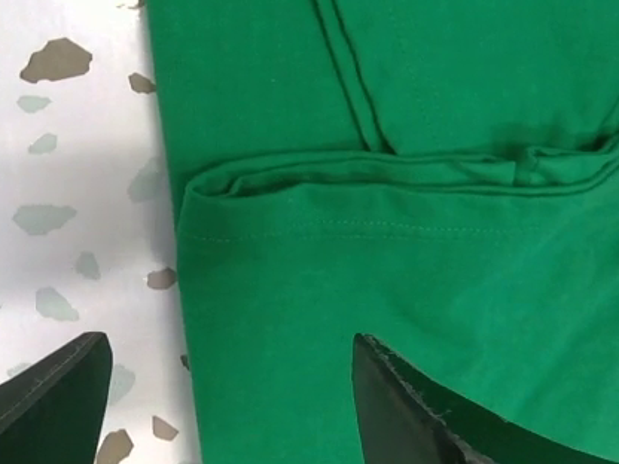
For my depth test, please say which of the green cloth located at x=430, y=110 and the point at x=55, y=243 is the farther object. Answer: the green cloth located at x=430, y=110
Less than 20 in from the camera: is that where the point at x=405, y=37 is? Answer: yes
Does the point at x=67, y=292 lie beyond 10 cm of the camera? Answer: yes
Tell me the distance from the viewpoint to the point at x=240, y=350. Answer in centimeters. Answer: 19.9 cm
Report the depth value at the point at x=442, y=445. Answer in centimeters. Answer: 8.0 cm
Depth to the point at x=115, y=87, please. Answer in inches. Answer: 6.4 in
